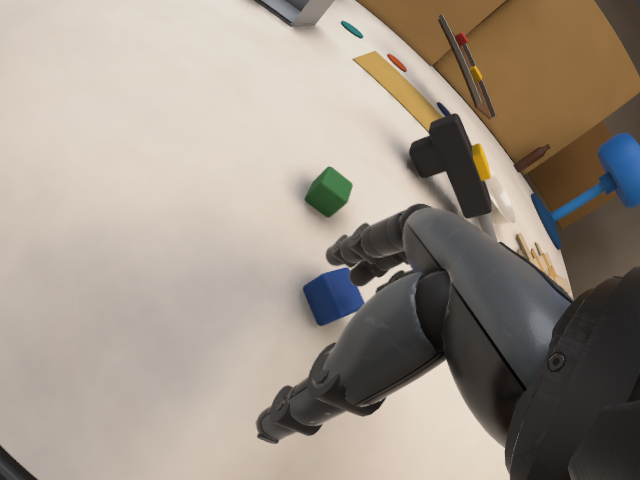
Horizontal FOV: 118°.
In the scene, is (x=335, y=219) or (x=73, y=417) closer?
(x=73, y=417)

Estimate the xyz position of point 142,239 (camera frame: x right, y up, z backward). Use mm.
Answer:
(-127, 0, -197)

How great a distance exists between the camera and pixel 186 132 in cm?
26.3

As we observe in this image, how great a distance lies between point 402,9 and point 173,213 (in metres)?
1.53

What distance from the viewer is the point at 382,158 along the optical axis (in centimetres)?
46.3

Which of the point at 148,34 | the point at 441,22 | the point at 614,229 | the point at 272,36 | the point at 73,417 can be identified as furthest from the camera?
the point at 614,229

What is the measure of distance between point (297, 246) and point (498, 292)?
0.23 metres

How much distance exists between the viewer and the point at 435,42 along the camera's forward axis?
1223 mm

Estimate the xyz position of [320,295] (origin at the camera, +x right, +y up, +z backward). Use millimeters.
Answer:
(0, -44, -242)

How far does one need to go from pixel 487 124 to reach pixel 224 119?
1.61 meters

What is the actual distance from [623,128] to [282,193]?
12.025ft

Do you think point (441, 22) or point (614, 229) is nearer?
point (441, 22)

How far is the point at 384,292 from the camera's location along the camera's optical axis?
9.3 centimetres

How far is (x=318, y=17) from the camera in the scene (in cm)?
59.7

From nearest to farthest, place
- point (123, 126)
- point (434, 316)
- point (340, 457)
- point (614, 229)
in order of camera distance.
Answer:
point (434, 316) < point (340, 457) < point (123, 126) < point (614, 229)

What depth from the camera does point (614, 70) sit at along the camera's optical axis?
2.987ft

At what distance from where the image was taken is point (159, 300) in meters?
0.19

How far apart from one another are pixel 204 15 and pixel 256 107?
0.763 ft

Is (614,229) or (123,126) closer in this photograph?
(123,126)

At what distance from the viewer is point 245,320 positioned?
218 millimetres

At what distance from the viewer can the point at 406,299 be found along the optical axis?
8.4 cm

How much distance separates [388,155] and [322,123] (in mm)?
132

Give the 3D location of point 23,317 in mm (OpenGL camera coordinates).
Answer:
(-179, -47, -123)
